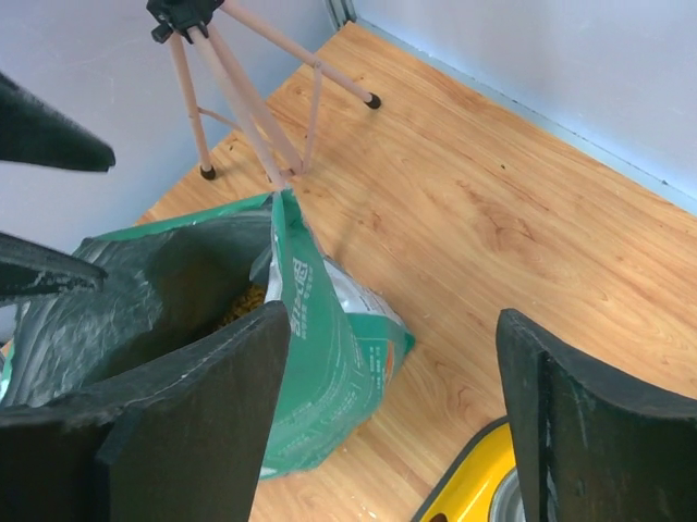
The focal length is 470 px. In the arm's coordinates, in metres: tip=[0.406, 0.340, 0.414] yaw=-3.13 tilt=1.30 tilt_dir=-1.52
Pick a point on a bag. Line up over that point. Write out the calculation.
Bag: pixel (100, 348)
Where the gripper would land: (457, 423)
Error right in the picture ≈ -0.164 m
Error up in the picture ≈ 0.011 m
Picture right, in the arm's axes = (cos(yaw), sin(yaw)) = (cos(-3.13), sin(-3.13)) = (-1.000, -0.012)
Picture up, in the arm's axes = (-sin(yaw), cos(yaw)) = (0.012, -1.000)
Move = error right × picture right + error up × picture up = -0.164 × (-1.000, -0.012) + 0.011 × (0.012, -1.000) = (0.164, -0.009) m
New position = tip + move = (0.406, 0.340) + (0.164, -0.009) = (0.570, 0.331) m
Length of the move = √(0.164² + (-0.009)²) = 0.164 m
Already lined up (within 0.02 m)? 0.164 ≥ 0.02, so no
